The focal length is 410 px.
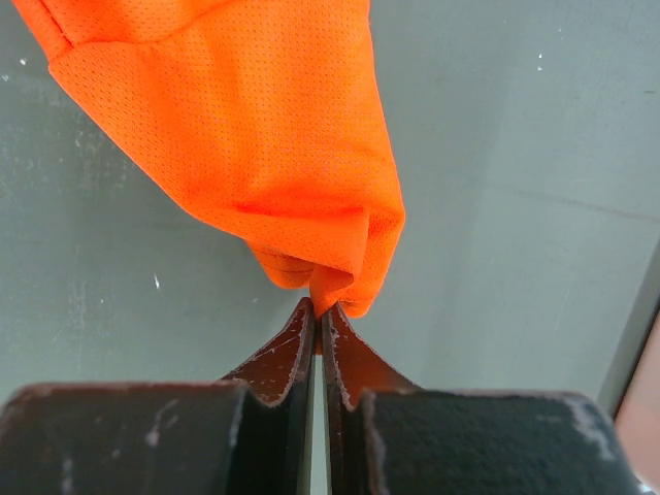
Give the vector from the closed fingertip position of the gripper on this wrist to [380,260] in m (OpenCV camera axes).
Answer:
(0.022, -0.017, 0.003)

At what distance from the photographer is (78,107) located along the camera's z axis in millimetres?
123

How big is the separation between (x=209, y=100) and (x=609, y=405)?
0.333m

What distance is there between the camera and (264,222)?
13.0 cm

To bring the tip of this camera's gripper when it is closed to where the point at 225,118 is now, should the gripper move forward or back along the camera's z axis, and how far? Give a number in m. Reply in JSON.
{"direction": "back", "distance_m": 0.026}

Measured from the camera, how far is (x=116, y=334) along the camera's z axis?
0.480 feet

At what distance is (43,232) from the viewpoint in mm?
129

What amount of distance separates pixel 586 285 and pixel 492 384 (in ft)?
0.273

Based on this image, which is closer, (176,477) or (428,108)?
(176,477)

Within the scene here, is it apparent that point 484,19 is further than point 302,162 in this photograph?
Yes

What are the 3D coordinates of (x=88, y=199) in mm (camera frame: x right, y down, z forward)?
(-79, -17, 131)

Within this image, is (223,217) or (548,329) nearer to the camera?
(223,217)

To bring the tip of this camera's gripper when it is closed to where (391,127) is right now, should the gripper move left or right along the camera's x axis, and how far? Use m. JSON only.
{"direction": "right", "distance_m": 0.029}

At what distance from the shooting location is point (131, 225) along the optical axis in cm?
13.8

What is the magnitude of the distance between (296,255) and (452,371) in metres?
0.133

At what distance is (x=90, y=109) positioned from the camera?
10.8cm

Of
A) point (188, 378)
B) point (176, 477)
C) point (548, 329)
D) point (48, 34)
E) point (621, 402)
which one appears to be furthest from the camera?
point (621, 402)

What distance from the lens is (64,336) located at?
14.0 cm

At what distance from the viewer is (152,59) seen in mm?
112

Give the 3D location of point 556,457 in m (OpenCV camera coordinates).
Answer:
(0.017, 0.016, 0.031)

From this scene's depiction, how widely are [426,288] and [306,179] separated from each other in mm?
93

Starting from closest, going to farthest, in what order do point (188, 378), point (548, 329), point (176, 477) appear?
point (176, 477), point (188, 378), point (548, 329)

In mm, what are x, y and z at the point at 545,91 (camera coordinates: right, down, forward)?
(102, -76, 190)

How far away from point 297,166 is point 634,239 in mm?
233

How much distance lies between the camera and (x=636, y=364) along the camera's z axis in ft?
0.948

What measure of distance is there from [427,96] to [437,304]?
9.8cm

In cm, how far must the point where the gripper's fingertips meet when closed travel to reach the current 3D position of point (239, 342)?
4.1
